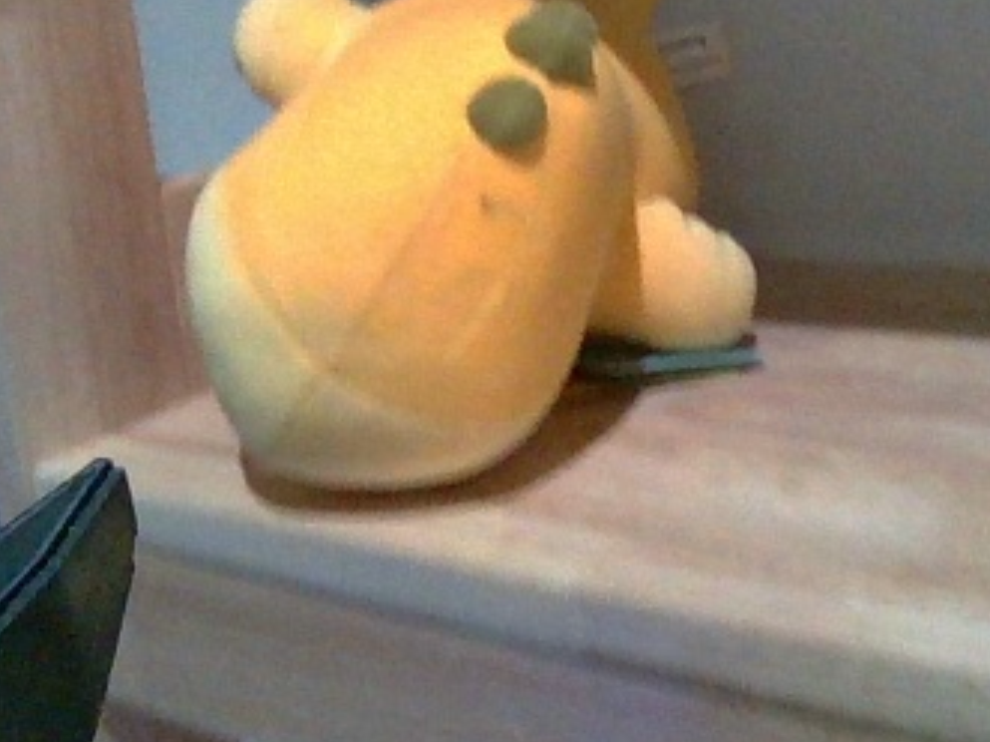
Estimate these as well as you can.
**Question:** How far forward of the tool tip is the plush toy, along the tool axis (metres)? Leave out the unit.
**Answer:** 0.160

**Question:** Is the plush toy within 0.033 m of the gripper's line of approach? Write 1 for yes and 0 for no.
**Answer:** 0

